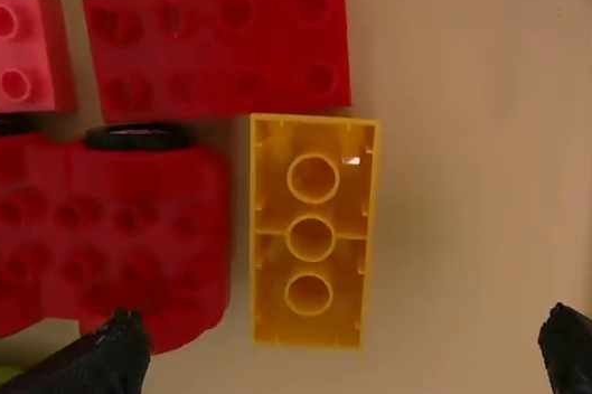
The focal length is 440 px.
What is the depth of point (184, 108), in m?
0.110
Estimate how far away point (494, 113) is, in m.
0.126
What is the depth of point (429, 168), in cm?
13.1
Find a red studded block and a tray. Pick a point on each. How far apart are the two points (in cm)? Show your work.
Red studded block: at (253, 44), depth: about 10.6 cm
Tray: at (511, 59), depth: about 12.2 cm
Offset in the image plane: about 7.0 cm
Depth offset = 12.2 - 10.6 = 1.6 cm
Total distance = sqrt(offset in the image plane^2 + depth offset^2) = sqrt(7.0^2 + 1.6^2) = 7.2 cm
